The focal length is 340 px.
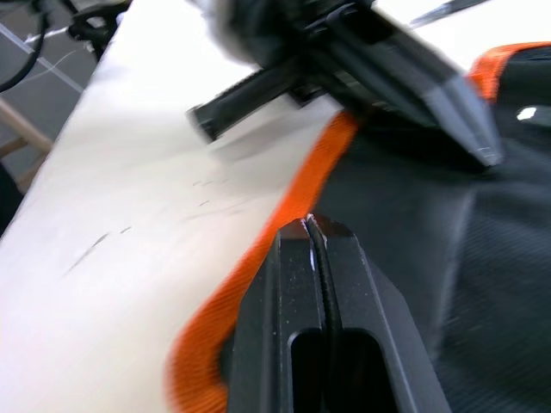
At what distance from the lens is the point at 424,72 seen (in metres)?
0.105

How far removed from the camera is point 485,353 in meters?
0.073

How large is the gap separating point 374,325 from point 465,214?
5.6 cm

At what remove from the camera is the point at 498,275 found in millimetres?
83

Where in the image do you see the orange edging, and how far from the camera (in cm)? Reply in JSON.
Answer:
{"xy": [234, 291], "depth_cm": 8.8}

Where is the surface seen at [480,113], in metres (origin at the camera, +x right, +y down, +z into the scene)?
(0.063, -0.028, 0.102)

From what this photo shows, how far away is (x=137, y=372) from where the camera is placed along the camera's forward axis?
0.279ft

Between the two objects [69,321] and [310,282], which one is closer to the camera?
[310,282]

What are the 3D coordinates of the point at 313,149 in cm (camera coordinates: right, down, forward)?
(1.3, -1.9, 11.9)

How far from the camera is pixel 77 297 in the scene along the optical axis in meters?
0.108

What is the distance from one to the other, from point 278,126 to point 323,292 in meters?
0.095

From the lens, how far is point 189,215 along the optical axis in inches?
4.83

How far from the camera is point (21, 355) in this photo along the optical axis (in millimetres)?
98

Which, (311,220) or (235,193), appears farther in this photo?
(235,193)

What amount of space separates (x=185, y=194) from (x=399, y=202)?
0.255 feet

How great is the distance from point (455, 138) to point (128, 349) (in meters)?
0.111

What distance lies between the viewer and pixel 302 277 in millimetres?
66

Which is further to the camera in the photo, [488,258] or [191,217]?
[191,217]
